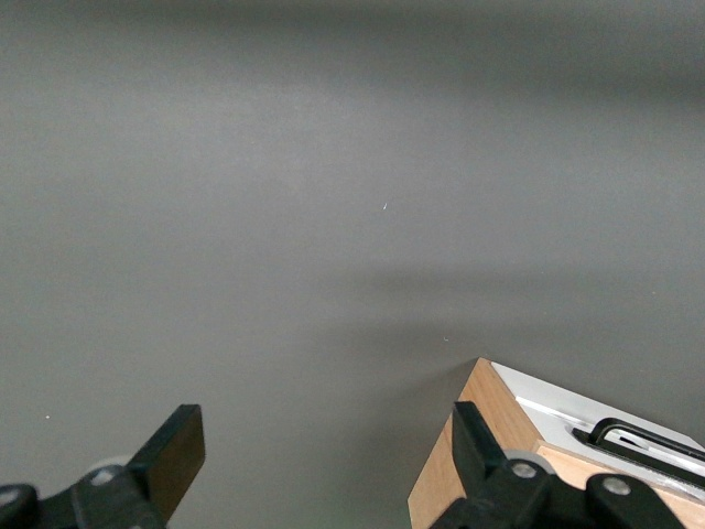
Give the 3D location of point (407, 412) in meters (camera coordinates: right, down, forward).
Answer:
(0.075, 0.210, 0.624)

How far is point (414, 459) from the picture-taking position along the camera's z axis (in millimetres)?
640

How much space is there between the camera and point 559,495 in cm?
10.1

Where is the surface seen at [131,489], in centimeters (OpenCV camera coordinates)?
(-5.3, 5.2, 10.0)

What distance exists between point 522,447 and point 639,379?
0.31 m

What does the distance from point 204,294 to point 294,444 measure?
26.0cm

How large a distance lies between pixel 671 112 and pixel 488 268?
0.30 meters

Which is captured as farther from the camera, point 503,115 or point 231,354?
point 231,354

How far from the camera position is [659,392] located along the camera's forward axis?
61.9 centimetres

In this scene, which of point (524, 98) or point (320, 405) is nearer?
point (524, 98)

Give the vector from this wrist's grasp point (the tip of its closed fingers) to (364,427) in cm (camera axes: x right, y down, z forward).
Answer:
(2.2, 17.1, 46.5)

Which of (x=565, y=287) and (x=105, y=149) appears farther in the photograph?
(x=565, y=287)

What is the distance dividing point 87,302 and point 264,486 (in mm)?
375

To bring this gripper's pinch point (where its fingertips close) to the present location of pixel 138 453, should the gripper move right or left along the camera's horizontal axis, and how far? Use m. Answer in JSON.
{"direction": "left", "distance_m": 0.050}

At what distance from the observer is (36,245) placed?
57.1 centimetres

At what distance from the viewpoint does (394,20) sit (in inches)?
20.24

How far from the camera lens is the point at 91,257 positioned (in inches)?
22.62

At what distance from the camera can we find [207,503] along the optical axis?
0.66 meters

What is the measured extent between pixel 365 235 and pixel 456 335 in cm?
19.1

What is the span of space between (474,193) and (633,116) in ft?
0.73

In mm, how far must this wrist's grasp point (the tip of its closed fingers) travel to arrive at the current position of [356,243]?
419

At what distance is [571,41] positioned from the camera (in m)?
0.52

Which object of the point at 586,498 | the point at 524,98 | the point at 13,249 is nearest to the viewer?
the point at 586,498

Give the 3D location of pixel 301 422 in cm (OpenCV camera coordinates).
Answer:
(-8.0, 22.6, 62.7)

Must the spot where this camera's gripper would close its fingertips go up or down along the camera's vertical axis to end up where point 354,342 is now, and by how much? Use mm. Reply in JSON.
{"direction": "down", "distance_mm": 40}

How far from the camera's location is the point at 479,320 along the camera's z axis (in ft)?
1.95

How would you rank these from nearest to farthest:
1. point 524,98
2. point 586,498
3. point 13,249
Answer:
point 586,498, point 524,98, point 13,249
